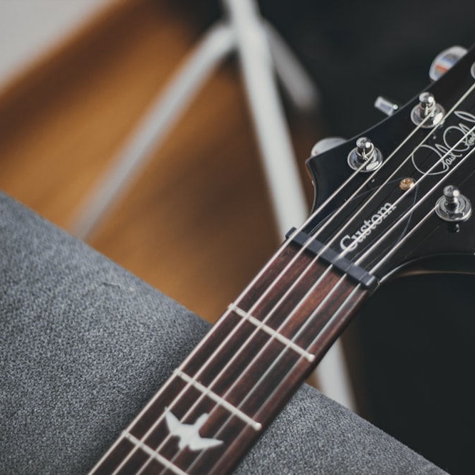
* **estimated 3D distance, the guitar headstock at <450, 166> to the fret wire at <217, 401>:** 14.9 cm
